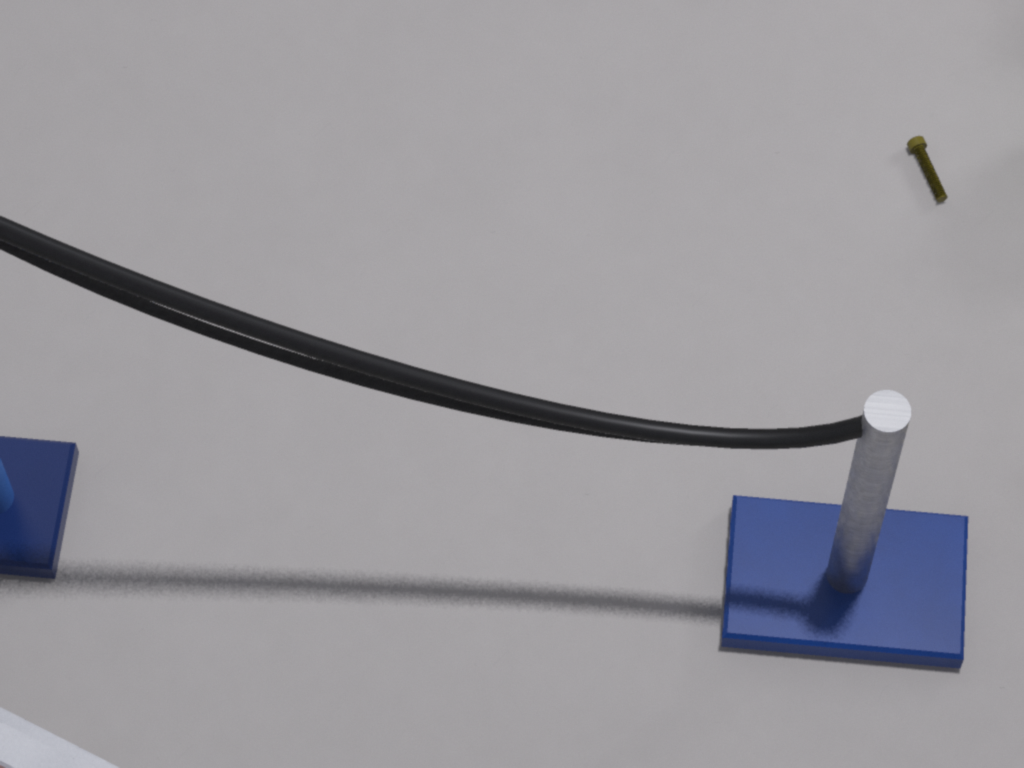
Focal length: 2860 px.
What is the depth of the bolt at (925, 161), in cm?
151.2
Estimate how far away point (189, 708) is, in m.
1.313
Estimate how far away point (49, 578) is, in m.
1.341
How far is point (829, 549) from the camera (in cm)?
133.0
